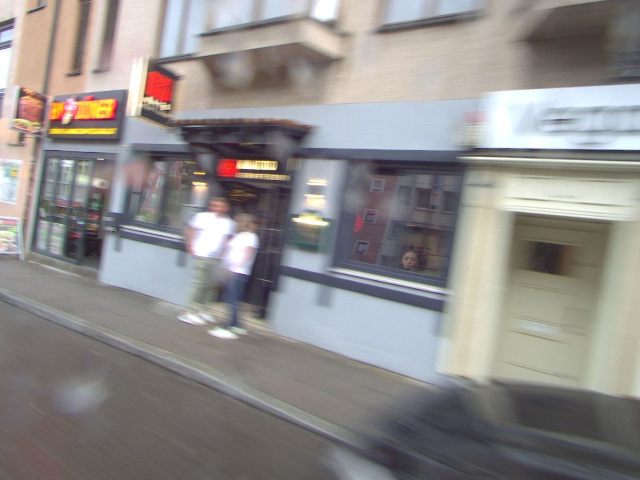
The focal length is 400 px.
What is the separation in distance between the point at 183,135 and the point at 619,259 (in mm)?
6020

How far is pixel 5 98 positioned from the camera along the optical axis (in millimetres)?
11521

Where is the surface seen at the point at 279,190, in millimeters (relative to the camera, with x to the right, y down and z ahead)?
(-663, -773, 6511)

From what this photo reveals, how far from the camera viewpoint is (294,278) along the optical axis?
231 inches

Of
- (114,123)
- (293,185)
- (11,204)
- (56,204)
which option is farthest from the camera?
(11,204)

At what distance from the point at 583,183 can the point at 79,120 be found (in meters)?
9.67

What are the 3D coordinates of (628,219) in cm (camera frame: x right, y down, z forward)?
(303, -19, 394)

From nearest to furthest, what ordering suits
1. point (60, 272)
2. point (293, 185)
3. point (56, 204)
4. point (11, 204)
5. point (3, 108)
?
point (293, 185), point (60, 272), point (56, 204), point (11, 204), point (3, 108)

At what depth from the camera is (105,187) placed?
35.5 feet

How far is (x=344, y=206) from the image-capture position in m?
5.58

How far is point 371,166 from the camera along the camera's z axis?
5.45 m

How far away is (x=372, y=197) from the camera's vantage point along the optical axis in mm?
11163

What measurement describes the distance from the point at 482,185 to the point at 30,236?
1078 cm

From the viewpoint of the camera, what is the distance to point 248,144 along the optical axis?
5669 mm

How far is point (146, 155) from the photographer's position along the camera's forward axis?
8.06 meters

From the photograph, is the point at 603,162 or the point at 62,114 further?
the point at 62,114

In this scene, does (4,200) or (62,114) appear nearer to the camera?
(62,114)

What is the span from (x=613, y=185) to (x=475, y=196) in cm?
130

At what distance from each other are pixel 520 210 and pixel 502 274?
40.1 inches

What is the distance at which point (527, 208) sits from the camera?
173 inches

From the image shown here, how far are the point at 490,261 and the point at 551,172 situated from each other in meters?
1.11

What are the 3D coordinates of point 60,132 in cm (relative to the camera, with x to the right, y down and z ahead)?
(-609, -243, 943)

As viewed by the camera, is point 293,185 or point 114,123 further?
point 114,123
